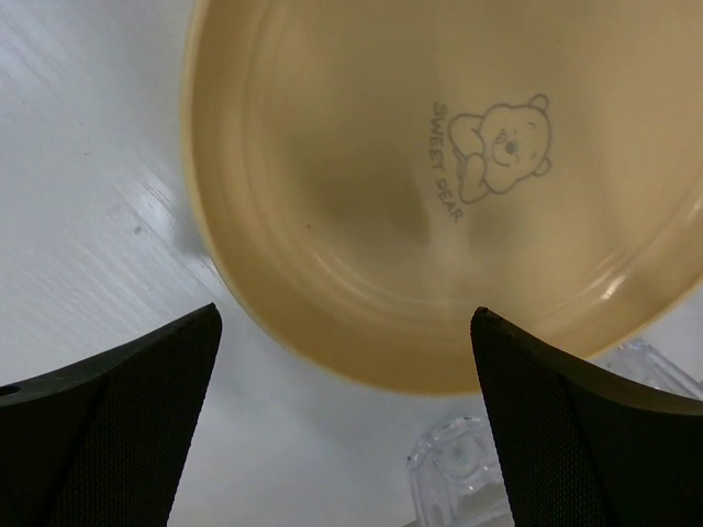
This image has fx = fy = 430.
- For pixel (103, 495) and pixel (639, 360), which is farther from the camera? Answer in a sentence.
- I'd go with pixel (639, 360).
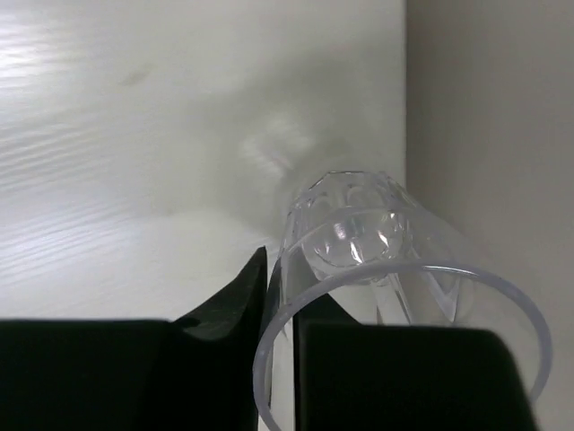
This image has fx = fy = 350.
- For pixel (80, 144) and pixel (123, 267), which is farther from the camera? Answer in a sentence.
- I'd go with pixel (123, 267).
